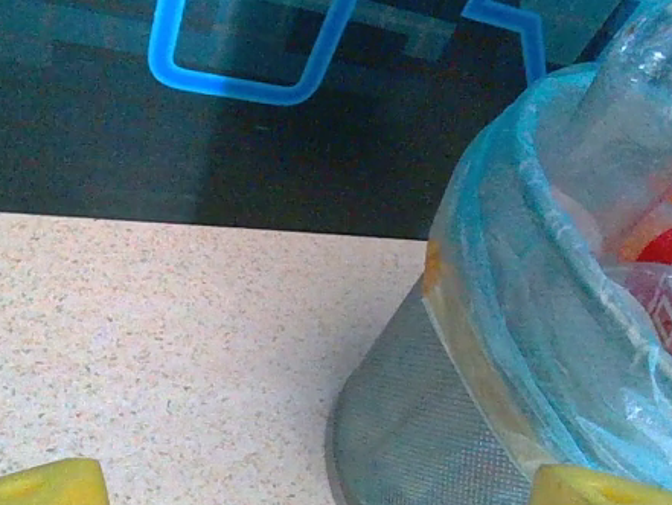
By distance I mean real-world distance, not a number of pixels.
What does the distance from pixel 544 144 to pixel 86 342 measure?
340 mm

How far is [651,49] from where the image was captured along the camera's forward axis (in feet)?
0.789

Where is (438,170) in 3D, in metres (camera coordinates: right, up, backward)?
(0.098, 0.079, -0.586)

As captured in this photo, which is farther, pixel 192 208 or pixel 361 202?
pixel 361 202

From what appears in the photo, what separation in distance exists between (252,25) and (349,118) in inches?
4.77

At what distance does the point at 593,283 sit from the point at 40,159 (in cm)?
40.0

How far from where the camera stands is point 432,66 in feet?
1.597

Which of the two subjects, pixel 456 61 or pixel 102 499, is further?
pixel 456 61

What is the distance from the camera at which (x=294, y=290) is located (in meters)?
0.545

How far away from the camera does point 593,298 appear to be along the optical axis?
22.3 cm

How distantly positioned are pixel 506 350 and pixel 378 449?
0.498 feet

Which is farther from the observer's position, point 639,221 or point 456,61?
point 456,61

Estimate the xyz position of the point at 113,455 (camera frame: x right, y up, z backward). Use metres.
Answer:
(-0.150, -0.136, -0.385)

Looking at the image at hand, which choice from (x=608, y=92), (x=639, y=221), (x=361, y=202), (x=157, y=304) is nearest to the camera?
(x=608, y=92)

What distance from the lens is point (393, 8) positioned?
43.6 cm

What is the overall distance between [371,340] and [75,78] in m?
0.323

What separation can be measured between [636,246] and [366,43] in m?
0.257

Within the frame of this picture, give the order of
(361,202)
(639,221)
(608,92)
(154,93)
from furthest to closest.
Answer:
(361,202) > (154,93) > (639,221) > (608,92)

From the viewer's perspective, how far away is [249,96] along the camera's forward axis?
0.459 m

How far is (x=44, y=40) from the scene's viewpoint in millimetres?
380

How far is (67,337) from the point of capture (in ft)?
1.397

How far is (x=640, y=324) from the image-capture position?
21.5 cm

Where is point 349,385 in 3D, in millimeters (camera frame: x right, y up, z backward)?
(10, -102, -455)
